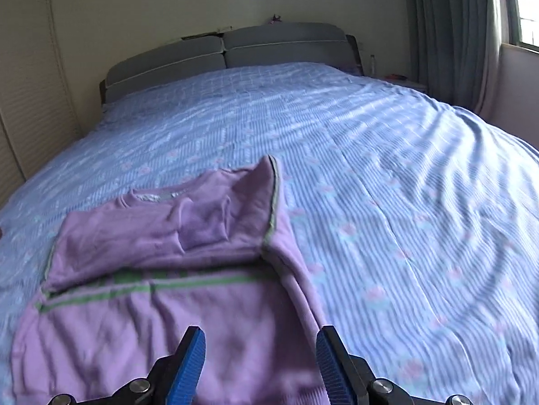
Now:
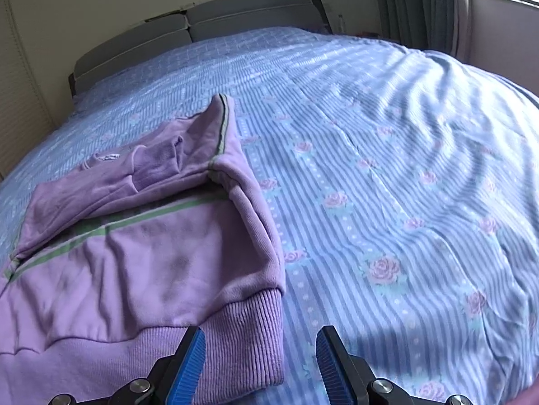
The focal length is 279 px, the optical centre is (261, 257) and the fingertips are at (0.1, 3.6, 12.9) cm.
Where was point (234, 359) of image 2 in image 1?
out of view
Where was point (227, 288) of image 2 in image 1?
[284, 380]
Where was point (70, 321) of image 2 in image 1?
[120, 381]
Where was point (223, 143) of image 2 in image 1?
[274, 218]
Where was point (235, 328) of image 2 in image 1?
out of view
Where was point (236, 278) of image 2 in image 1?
[290, 370]
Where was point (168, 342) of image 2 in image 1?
out of view
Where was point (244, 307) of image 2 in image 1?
[300, 401]
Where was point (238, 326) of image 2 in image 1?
out of view
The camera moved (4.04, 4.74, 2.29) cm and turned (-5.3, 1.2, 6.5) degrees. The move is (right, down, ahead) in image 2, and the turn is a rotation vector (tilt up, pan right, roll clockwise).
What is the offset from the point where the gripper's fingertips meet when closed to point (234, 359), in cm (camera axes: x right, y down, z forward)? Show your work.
In image 1: out of view, so can't triangulate
Estimated depth ≈ 13.4 cm
Right of the camera ≈ -1.3 cm
Down from the camera ≈ 5.1 cm
From the fingertips = (right, down, depth) - fingertips = (-1.3, 5.1, 13.4) - (0.1, 3.6, 12.9) = (-1.4, 1.5, 0.5) cm
Between the fingers? maybe
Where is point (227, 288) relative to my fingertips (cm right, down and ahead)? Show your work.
In image 1: (284, 380)
Lens distortion: too large to triangulate
Estimated depth ≈ 15.9 cm
Right of the camera = (x - centre x) * depth / focal length = (227 - 261) * 15.9 / 279 = -1.9 cm
Down from the camera = (y - centre y) * depth / focal length = (288 - 257) * 15.9 / 279 = 1.8 cm
From the fingertips = (right, down, depth) - fingertips = (-1.9, 1.8, 15.9) - (0.1, 3.6, 12.9) = (-2.0, -1.8, 3.0) cm
Between the fingers? no
